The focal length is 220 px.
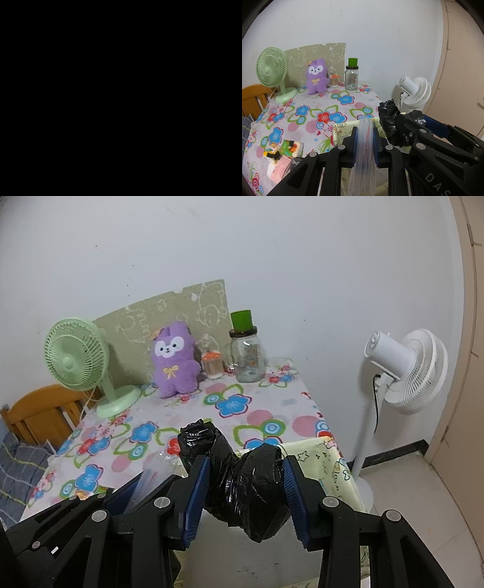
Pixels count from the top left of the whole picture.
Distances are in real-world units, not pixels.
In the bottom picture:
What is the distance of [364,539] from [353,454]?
41.47 inches

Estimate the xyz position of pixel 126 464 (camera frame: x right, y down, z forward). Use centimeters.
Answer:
(-23.7, 14.4, 37.5)

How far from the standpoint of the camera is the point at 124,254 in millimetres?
504

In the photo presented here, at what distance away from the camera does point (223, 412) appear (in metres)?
0.48

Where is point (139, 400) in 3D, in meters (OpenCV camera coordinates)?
(-0.318, 0.021, 0.620)

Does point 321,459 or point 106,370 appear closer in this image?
point 321,459

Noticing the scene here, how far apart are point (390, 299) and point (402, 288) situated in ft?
0.27

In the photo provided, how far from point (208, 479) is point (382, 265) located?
81.6cm

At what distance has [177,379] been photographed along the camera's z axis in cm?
57.2

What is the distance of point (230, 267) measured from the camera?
561 mm

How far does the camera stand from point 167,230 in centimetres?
48.4

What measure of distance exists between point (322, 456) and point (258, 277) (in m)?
0.55

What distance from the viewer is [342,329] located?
0.65m

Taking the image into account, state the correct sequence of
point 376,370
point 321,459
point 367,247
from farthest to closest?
point 376,370 → point 367,247 → point 321,459

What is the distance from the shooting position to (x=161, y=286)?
0.57 m

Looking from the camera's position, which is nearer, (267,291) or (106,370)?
(106,370)

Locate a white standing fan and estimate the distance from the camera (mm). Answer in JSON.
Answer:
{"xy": [405, 374], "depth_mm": 516}

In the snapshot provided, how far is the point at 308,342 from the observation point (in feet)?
2.23

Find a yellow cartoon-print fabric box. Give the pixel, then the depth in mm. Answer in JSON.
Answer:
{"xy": [339, 475], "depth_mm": 181}
